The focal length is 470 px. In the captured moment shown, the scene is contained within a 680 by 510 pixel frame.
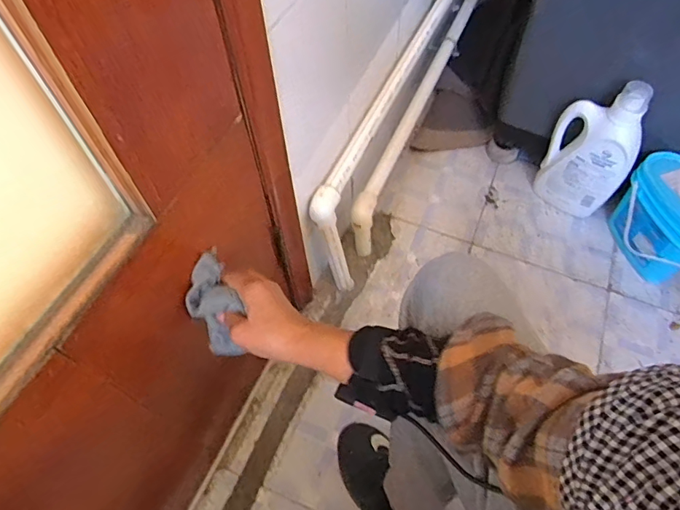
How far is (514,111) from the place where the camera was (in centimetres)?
105.8

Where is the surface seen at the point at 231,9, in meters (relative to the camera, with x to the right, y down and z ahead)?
(-0.095, -0.218, 0.425)

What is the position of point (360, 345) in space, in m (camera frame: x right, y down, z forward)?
(0.020, 0.086, 0.446)

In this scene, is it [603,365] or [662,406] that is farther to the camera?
[603,365]

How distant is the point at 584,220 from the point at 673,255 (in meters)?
0.209

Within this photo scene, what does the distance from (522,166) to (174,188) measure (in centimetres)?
93.1

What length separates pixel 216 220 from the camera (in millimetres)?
565

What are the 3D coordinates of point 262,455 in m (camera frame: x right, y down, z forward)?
(-0.131, 0.342, 0.814)

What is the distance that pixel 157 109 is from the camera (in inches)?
15.21

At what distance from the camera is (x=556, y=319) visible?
0.946 m

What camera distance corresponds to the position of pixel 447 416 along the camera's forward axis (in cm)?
39.8

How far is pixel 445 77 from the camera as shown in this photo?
1.314 metres

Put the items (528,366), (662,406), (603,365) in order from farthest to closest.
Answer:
(603,365)
(528,366)
(662,406)

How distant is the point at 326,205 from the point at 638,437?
0.597 metres

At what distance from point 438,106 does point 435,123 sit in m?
0.049

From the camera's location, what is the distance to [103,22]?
315mm

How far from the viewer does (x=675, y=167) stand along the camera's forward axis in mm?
904

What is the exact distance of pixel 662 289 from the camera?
99.6cm

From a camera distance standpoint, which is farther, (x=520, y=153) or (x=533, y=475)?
(x=520, y=153)

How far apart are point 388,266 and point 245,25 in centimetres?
63.8

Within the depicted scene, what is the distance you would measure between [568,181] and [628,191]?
12.4 cm

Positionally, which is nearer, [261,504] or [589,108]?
[261,504]

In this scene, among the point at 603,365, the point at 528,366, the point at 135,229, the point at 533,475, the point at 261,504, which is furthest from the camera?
the point at 603,365
